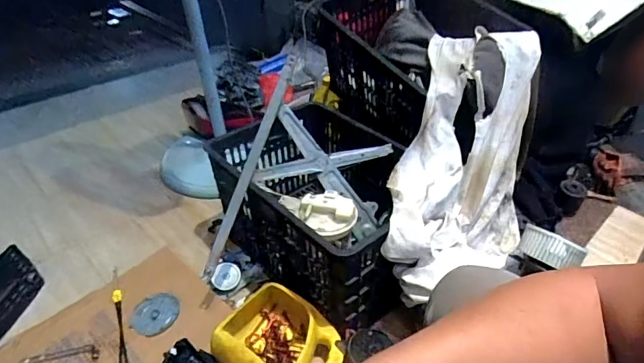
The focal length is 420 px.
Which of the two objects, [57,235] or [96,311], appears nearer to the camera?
[96,311]

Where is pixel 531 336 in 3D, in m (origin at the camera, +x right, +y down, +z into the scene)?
(0.152, 0.112, 0.289)

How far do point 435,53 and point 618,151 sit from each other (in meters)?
0.891

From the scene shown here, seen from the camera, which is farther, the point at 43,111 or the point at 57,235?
the point at 43,111

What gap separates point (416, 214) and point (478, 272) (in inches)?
14.69

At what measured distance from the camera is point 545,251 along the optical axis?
0.915 m

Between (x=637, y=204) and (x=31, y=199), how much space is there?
6.116 feet

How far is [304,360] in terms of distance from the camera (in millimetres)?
780

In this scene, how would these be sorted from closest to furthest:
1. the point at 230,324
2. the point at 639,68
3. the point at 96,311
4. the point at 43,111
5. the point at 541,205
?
the point at 230,324 → the point at 96,311 → the point at 541,205 → the point at 639,68 → the point at 43,111

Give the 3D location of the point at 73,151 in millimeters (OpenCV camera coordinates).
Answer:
(-833, -98, 1517)

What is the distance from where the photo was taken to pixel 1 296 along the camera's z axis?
38.05 inches

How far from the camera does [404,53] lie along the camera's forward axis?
103.4cm

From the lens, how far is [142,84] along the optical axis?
6.813 ft

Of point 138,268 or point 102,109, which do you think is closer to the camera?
point 138,268

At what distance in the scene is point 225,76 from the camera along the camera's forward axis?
1571 mm

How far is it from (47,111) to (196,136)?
0.779 metres

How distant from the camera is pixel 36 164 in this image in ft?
4.918

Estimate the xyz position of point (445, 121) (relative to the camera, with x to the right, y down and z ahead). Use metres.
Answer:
(0.275, -0.132, 0.913)

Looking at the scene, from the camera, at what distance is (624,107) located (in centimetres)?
138.2

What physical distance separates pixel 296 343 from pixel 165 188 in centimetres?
70.7

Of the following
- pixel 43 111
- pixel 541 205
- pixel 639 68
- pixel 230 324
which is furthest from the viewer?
pixel 43 111

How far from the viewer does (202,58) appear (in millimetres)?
1332

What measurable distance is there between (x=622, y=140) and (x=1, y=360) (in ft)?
6.068
